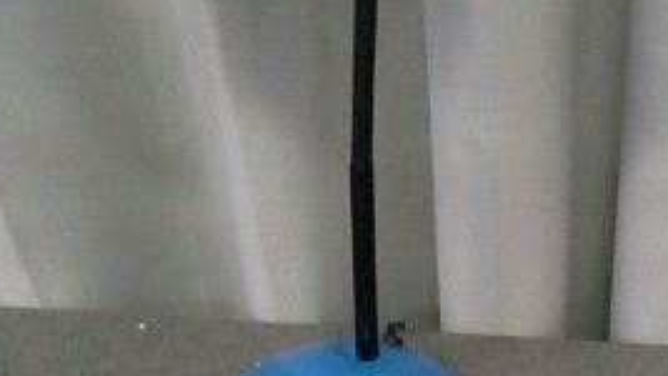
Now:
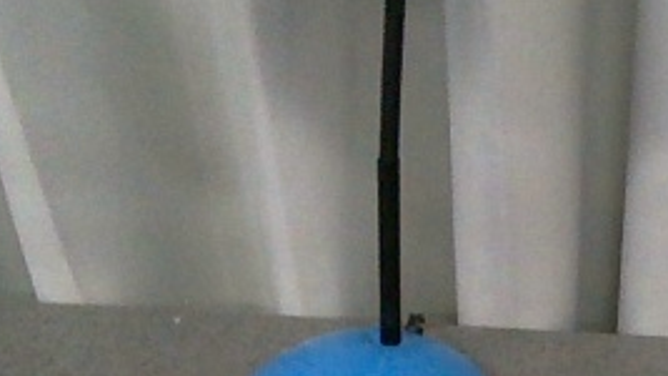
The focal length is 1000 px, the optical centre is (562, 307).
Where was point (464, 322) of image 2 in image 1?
[447, 328]
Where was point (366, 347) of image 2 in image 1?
[341, 360]
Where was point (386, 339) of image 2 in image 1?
[362, 353]
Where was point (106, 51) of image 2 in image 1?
[58, 41]
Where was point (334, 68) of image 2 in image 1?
[304, 61]
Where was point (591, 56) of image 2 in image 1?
[582, 48]
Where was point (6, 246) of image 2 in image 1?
out of view
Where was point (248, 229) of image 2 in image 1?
[217, 230]
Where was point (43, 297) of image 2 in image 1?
out of view
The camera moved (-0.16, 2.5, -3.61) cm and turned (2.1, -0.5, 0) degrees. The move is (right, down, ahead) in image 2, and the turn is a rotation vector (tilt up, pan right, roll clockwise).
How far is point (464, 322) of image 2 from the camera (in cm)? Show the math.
In image 1: (447, 328)
Lens distortion: small
With the camera's turn undone = (447, 328) rotated by (-2.1, 0.5, 0) degrees = (456, 365)
Parallax in y = 365 - 322 = 43 px
Pixels from centre = 365 - 307 = 58 px
Depth = (focal length × move down - pixels from centre × move ahead) / parallax = (1000 × 2.5 - 58 × (-3.61)) / 43 = (2500 - (-209.38)) / 43 = 2709.38 / 43 = 63.0 cm
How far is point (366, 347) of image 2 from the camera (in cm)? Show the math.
In image 1: (341, 360)
Lens distortion: small
With the camera's turn undone = (341, 360) rotated by (-2.1, 0.5, 0) degrees = (350, 397)
Parallax in y = 397 - 347 = 50 px
Pixels from centre = 397 - 307 = 90 px
Depth = (focal length × move down - pixels from centre × move ahead) / parallax = (1000 × 2.5 - 90 × (-3.61)) / 50 = (2500 - (-324.9)) / 50 = 2824.9 / 50 = 56.5 cm
